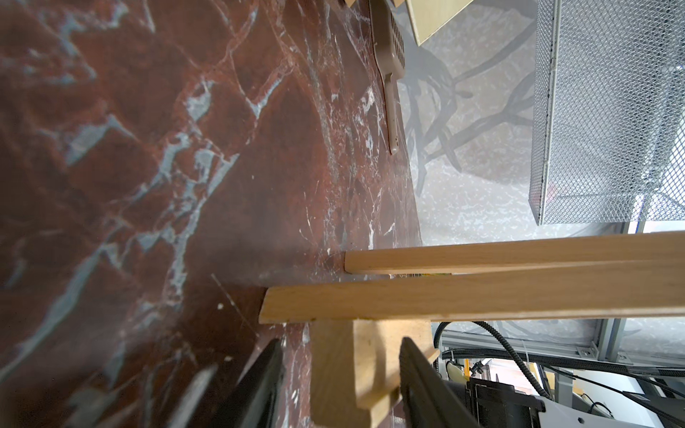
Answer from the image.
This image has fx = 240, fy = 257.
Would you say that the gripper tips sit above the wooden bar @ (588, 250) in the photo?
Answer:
No
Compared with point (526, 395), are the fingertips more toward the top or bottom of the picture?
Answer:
Top
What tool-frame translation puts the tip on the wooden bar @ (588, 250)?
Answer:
Right by 12.1 cm, up by 2.0 cm, forward by 3.5 cm
